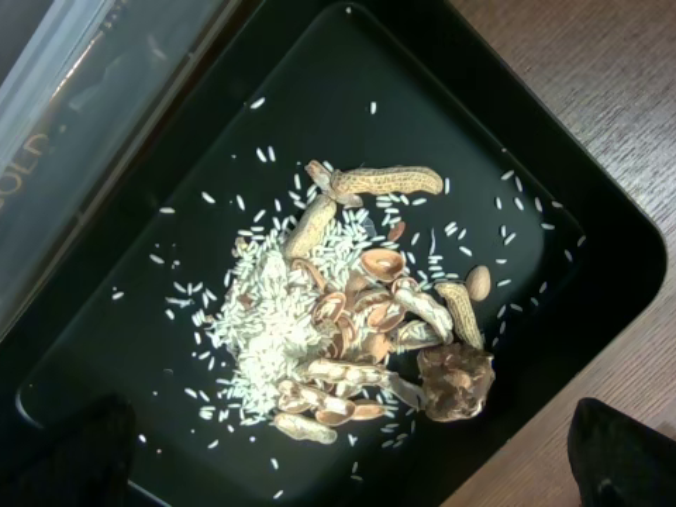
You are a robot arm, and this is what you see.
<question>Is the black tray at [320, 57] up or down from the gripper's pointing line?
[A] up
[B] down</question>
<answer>[A] up</answer>
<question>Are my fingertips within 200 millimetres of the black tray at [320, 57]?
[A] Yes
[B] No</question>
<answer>[A] Yes</answer>
